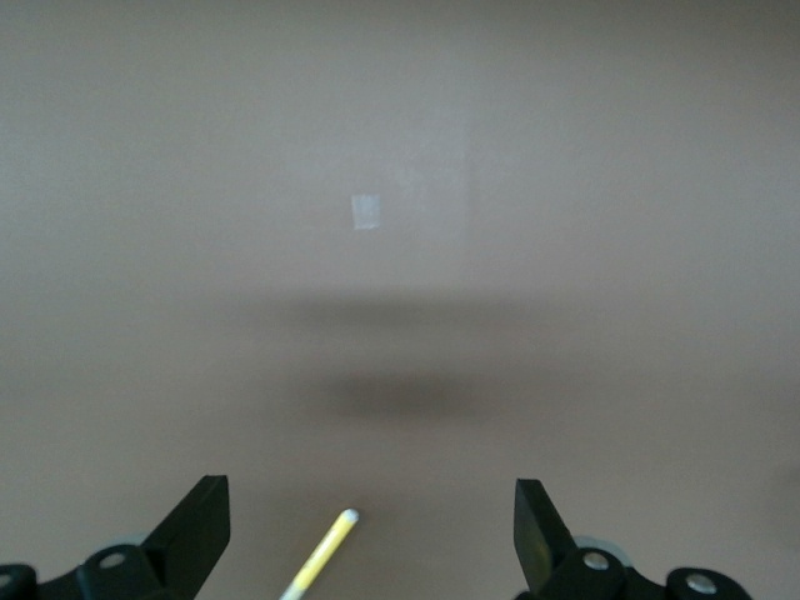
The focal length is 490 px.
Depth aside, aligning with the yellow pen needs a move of 4.6 cm left and 17.7 cm down.
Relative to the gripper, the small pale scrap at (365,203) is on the left.
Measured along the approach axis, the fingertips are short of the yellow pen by 30.3 cm.
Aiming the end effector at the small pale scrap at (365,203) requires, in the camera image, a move up.
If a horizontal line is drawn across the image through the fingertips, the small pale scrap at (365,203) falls above it.
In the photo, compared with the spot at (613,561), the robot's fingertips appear higher.
